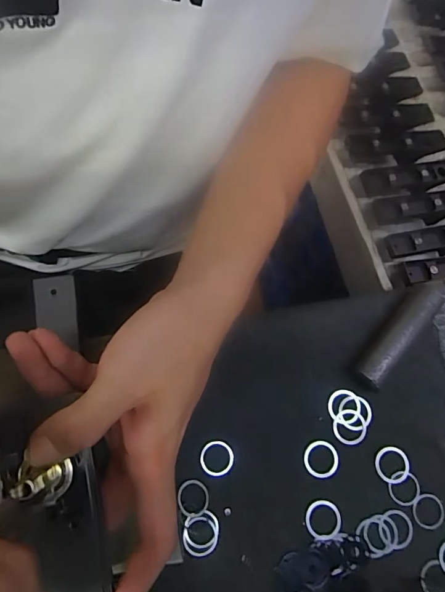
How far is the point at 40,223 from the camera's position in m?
0.339

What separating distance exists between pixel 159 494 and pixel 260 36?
0.838ft

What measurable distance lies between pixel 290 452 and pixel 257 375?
60 millimetres

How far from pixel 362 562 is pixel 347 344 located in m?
0.154

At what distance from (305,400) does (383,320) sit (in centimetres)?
9.2

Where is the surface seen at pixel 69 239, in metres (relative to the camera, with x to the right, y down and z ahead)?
(-0.134, -0.050, 0.369)

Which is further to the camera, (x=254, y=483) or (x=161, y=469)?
(x=254, y=483)

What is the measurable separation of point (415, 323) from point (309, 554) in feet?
0.603

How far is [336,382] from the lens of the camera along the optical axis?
32.7 centimetres

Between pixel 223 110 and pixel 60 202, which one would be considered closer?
pixel 223 110

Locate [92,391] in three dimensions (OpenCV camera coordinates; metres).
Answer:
(-0.063, 0.047, 0.205)

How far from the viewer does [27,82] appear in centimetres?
21.2

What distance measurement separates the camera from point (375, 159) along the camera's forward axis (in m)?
0.633

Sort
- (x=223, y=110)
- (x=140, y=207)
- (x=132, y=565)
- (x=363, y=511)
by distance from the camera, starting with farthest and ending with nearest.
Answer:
(x=140, y=207), (x=363, y=511), (x=223, y=110), (x=132, y=565)

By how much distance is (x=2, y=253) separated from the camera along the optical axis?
439mm

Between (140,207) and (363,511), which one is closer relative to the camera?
(363,511)

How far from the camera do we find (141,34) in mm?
214

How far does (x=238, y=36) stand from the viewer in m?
0.229

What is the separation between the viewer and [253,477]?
0.986 feet

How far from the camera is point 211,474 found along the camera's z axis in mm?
298

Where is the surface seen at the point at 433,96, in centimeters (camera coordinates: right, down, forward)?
(30.2, -28.6, 60.0)

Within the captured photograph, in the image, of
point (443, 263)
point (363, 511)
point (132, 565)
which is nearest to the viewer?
point (132, 565)

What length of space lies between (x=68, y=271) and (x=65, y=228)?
10.3 cm
